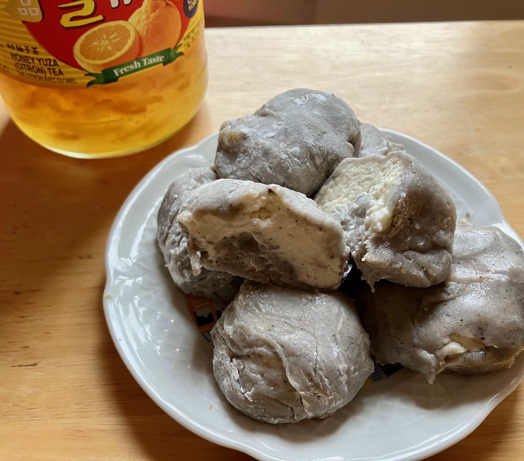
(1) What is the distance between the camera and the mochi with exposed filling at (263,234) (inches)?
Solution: 11.1in
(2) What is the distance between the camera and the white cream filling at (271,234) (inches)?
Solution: 11.1in
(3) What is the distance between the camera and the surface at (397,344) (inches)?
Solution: 11.5in
